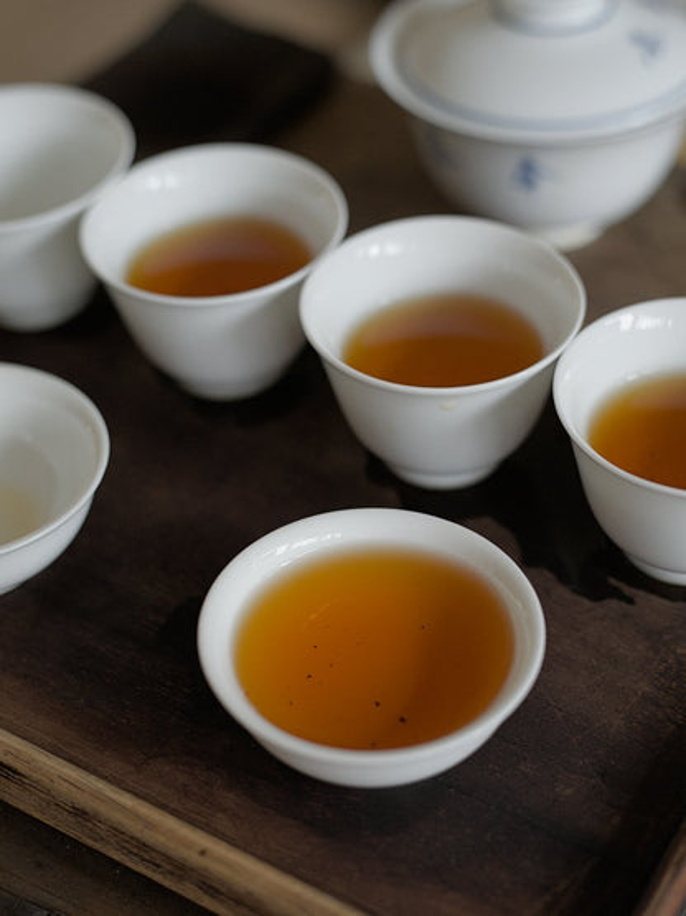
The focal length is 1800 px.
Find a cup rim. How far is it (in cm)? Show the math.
Location: (332, 752)
Edge pixels: (197, 646), (543, 640)
Size in pixels = sqrt((543 - 197)^2 + (646 - 640)^2) = 346 px
Actual size ≈ 6.7 cm
Depth = focal length * actual size / size in pixels = 1800 * 6.7 / 346 = 34.9 cm
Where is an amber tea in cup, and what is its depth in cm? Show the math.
Location: (375, 649)
Edge pixels: (236, 659), (513, 640)
Size in pixels = sqrt((513 - 236)^2 + (659 - 640)^2) = 278 px
Actual size ≈ 5.8 cm
Depth = focal length * actual size / size in pixels = 1800 * 5.8 / 278 = 37.6 cm
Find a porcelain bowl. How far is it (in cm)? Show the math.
Location: (343, 539)
Edge pixels: (198, 631), (541, 641)
Size in pixels = sqrt((541 - 198)^2 + (641 - 631)^2) = 343 px
Actual size ≈ 7.1 cm
Depth = focal length * actual size / size in pixels = 1800 * 7.1 / 343 = 37.3 cm
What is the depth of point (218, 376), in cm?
45.0
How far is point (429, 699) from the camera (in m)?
0.366
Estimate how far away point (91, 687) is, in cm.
39.1
